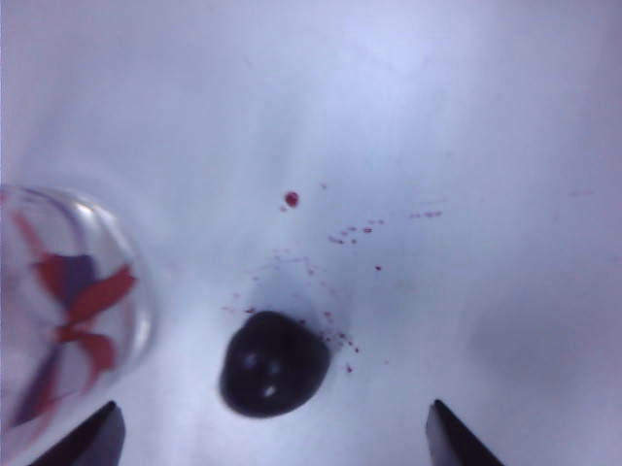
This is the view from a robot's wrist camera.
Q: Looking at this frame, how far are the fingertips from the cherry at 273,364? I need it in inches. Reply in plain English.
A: The distance from the fingertips to the cherry at 273,364 is 0.6 inches.
